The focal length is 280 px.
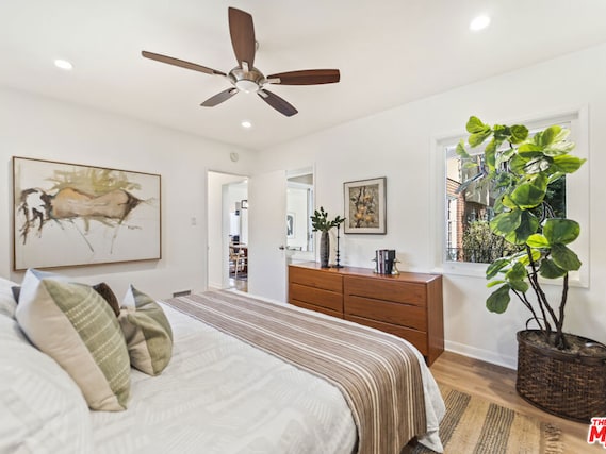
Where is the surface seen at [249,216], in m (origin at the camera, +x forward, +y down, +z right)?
(4.72, -0.18, -0.91)

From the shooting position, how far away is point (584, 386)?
5.85 ft

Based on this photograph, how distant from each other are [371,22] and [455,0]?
0.48m

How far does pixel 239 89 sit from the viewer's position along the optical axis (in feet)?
7.02

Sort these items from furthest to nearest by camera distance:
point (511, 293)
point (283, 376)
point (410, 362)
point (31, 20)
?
point (511, 293), point (31, 20), point (410, 362), point (283, 376)

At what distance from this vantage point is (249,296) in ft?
8.02

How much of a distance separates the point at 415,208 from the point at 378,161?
2.38 feet

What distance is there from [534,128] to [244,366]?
2.96 m

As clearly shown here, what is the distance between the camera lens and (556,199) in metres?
2.36

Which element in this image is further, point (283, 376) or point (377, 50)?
point (377, 50)

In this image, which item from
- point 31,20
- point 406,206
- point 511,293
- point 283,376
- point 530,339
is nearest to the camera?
point 283,376

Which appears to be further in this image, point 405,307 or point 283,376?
point 405,307

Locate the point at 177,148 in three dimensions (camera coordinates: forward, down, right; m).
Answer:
(3.72, -1.06, -1.70)

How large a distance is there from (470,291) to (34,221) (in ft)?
14.0

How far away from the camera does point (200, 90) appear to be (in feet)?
8.73

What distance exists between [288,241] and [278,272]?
19.7 inches

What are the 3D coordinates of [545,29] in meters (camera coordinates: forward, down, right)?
(1.93, -1.35, 1.65)

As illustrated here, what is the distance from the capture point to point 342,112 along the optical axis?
325 centimetres

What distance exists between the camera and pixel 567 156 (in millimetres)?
1788

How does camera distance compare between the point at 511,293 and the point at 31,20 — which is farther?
the point at 511,293

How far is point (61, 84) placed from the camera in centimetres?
253

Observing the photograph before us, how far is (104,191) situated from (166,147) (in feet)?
3.11

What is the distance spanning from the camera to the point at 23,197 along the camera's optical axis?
2.61 m
